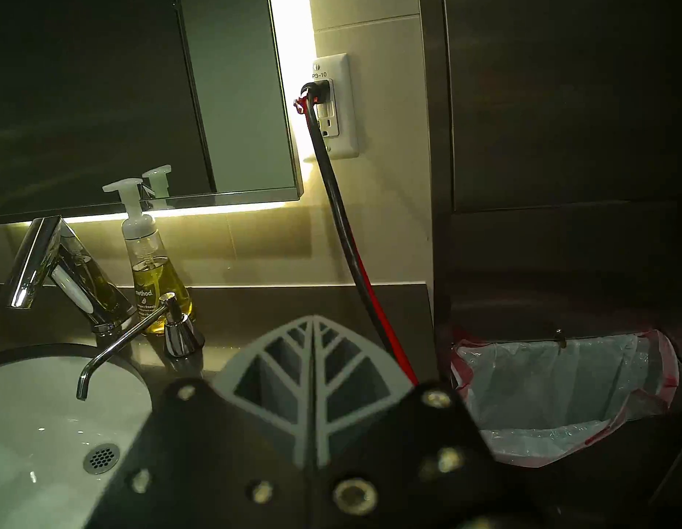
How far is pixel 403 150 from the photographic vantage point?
1.392 ft

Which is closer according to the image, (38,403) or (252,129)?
(252,129)

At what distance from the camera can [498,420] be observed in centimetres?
64.8

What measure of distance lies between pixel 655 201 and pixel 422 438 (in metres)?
0.522

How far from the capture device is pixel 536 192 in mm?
426

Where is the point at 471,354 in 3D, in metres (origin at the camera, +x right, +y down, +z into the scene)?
(0.222, 0.153, 0.614)

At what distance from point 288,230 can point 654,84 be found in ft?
1.609

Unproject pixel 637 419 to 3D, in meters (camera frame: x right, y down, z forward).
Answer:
(0.406, 0.218, 0.438)

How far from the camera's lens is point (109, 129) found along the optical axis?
0.404m

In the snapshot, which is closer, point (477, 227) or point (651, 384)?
point (477, 227)

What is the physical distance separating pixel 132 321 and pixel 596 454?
65.3 cm

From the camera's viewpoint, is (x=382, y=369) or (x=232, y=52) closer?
(x=382, y=369)

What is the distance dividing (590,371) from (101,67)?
882mm

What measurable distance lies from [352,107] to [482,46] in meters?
0.159

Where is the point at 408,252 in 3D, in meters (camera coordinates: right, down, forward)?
(0.092, -0.014, 0.484)

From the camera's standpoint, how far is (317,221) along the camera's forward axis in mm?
481

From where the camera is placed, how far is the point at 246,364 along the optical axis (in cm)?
9.4

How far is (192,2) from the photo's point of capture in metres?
0.325

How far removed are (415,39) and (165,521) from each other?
0.443 meters

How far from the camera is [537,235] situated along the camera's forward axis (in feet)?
1.488

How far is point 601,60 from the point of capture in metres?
0.344

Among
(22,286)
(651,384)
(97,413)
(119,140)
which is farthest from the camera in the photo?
(651,384)

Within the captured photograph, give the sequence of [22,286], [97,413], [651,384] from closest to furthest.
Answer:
[22,286], [97,413], [651,384]
